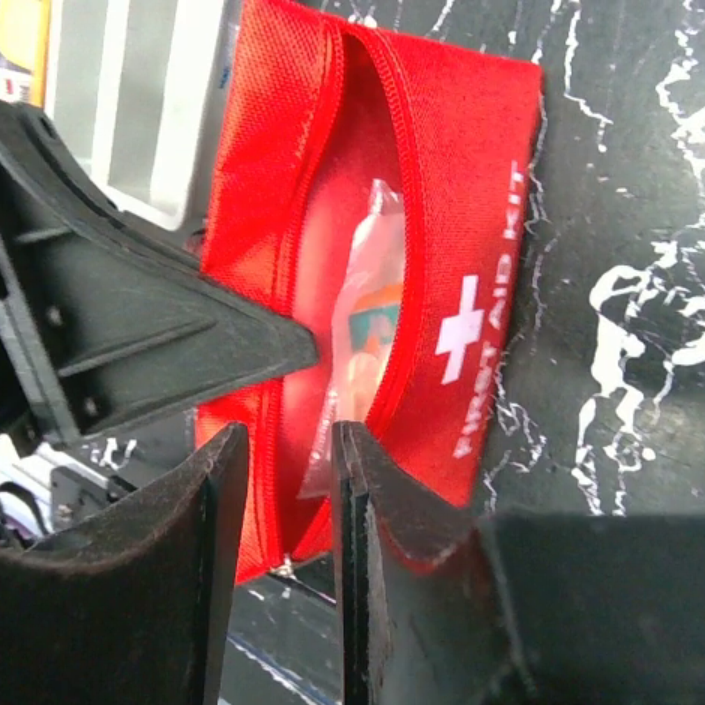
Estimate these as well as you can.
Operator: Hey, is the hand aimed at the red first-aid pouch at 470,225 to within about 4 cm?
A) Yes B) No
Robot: B)
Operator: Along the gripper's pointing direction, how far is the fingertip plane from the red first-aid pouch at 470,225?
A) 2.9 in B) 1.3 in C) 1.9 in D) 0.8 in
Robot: A)
